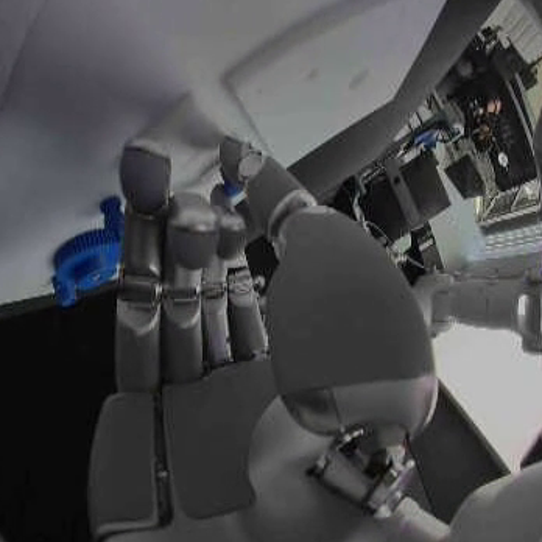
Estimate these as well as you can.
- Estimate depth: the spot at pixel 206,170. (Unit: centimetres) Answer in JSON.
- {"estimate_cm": 15.2}
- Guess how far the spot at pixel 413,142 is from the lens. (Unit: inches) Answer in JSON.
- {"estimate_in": 35.1}
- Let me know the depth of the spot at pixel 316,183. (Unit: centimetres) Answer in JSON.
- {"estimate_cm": 45.4}
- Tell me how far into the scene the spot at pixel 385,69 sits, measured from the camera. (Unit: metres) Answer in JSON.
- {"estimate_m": 0.122}
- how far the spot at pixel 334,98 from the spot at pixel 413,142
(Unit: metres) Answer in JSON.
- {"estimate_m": 1.132}
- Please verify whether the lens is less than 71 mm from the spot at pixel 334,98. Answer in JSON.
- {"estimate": false}
